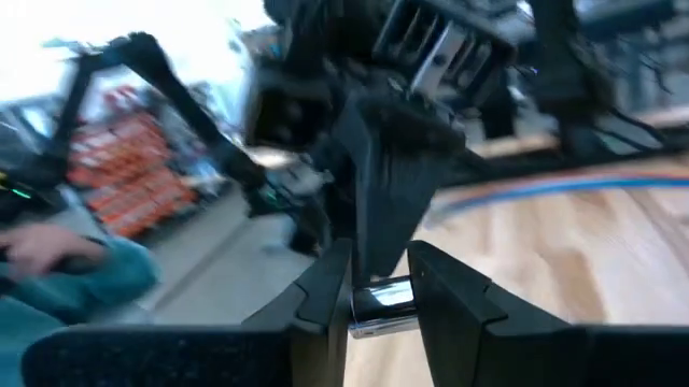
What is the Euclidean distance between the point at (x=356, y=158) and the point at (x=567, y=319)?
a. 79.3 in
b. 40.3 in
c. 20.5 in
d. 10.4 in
d. 10.4 in

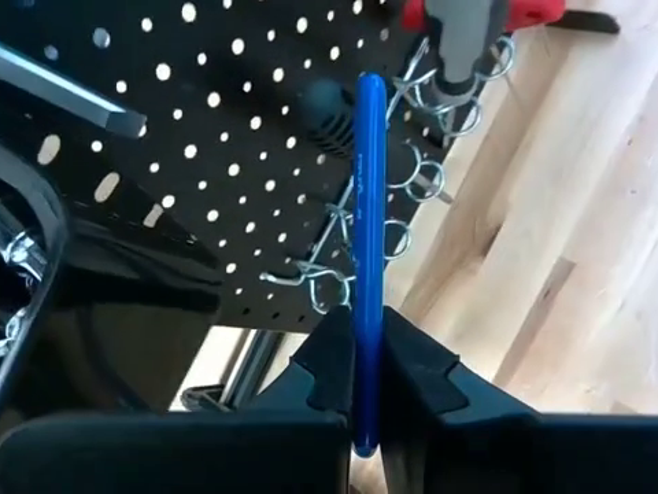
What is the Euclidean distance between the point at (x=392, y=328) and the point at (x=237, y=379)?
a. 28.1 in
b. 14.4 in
b. 14.4 in

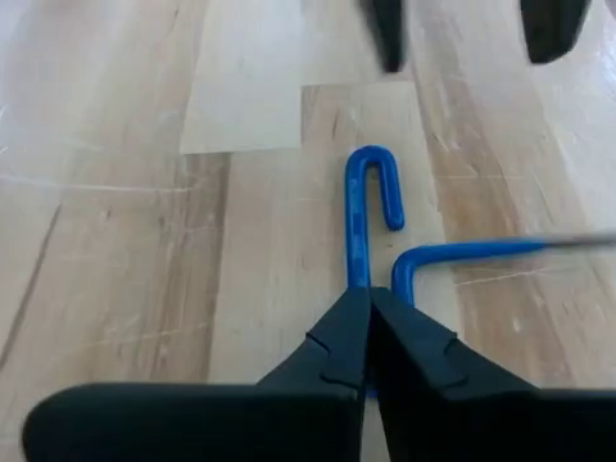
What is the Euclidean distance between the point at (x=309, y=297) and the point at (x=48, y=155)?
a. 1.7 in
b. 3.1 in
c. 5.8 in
b. 3.1 in

